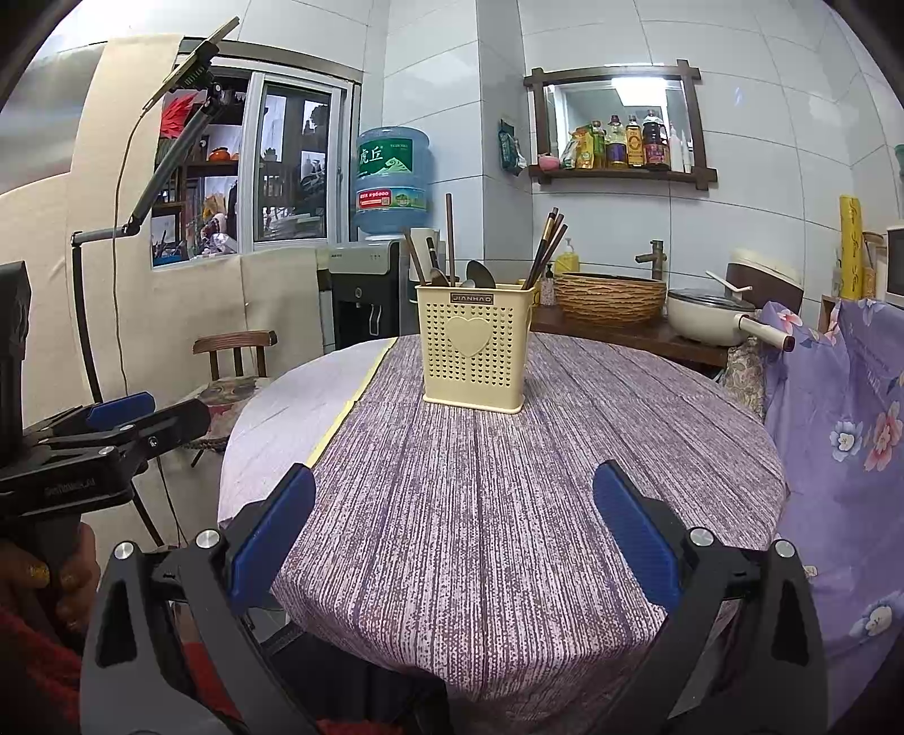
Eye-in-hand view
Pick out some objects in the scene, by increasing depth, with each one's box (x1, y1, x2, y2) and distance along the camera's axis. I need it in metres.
1. beige plastic utensil basket: [416, 284, 534, 413], 0.412 m
2. black spoon: [466, 260, 496, 289], 0.423 m
3. white cooking pot: [666, 289, 794, 352], 0.697 m
4. brown woven basket: [554, 273, 667, 325], 0.892 m
5. blue water bottle: [354, 127, 433, 235], 0.982 m
6. bronze faucet: [635, 240, 667, 280], 1.024 m
7. black water dispenser: [329, 239, 400, 349], 1.054 m
8. wood framed mirror: [524, 59, 718, 191], 1.099 m
9. yellow soap bottle: [553, 237, 580, 276], 1.257 m

